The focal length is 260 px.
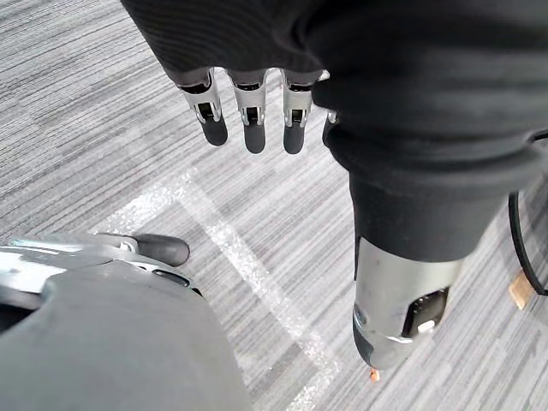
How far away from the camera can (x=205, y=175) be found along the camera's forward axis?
596mm

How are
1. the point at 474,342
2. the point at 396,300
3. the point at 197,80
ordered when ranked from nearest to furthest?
the point at 396,300 < the point at 197,80 < the point at 474,342

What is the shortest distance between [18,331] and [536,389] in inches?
55.89

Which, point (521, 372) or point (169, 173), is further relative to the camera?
point (521, 372)

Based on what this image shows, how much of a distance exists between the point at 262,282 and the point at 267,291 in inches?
1.05

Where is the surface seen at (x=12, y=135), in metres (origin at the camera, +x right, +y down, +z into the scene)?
(-0.513, -0.149, 0.487)

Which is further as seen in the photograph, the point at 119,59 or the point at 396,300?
the point at 119,59

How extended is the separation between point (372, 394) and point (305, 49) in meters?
0.858

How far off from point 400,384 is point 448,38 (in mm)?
904

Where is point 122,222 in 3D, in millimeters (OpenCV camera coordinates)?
(-329, 17, 535)

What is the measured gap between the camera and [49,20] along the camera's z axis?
52.6cm

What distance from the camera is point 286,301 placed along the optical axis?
2.101ft

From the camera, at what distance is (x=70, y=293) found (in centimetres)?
18.8

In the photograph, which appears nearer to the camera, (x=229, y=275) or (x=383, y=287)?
(x=383, y=287)

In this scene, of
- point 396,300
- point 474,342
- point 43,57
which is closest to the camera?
point 396,300

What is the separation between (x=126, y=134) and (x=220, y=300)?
0.413 meters

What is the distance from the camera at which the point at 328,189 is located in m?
0.695

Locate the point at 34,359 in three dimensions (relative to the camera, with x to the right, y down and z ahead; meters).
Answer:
(-0.121, 0.071, 0.125)

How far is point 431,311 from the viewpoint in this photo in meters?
0.082

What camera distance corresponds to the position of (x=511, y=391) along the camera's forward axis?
0.863m

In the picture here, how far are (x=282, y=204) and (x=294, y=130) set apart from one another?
1.550ft

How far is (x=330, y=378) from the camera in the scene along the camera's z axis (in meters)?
0.664

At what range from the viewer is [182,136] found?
0.587 meters
